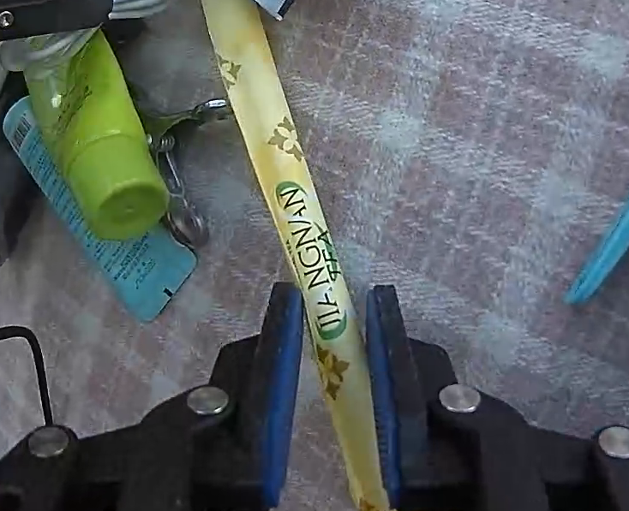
1. Check: point (124, 323) nearer than 100 millimeters to camera? True or false?
false
2. distance from camera to the yellow tea stick @ (296, 190)? Answer in a sentence. Not visible? Then just say "not visible".
The yellow tea stick @ (296, 190) has a depth from the camera of 135 millimeters.
3. I'd like the distance from the camera to point (392, 197). Answer in a sentence.
The depth of point (392, 197) is 147 millimeters.
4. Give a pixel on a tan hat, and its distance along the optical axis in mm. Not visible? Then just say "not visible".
not visible
